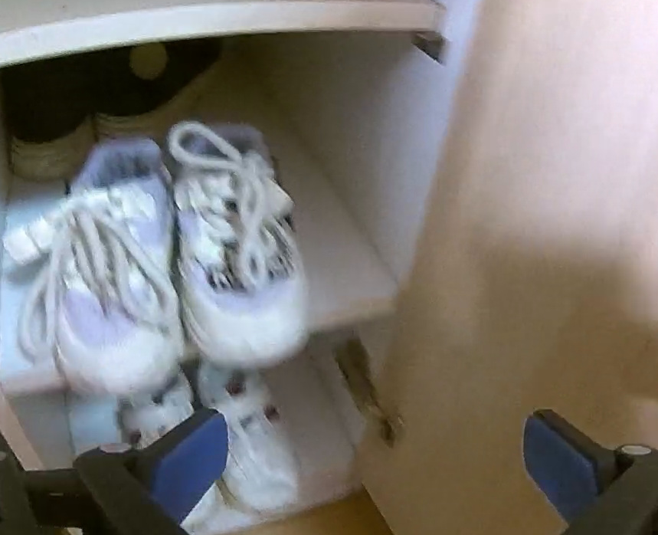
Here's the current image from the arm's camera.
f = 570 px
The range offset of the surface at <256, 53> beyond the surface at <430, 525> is twenty centimetres.
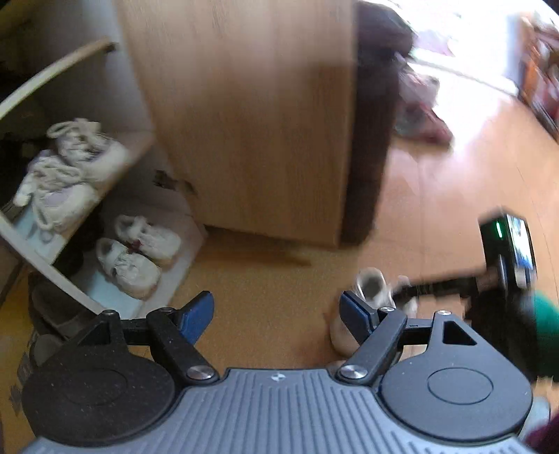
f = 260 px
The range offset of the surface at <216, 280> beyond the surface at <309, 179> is nineteen centimetres.
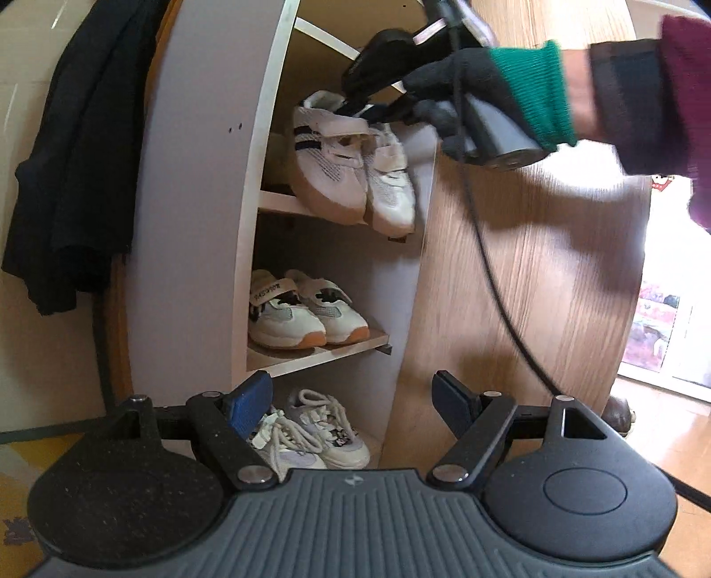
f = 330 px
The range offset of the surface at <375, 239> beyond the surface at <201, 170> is twenty-one centimetres.
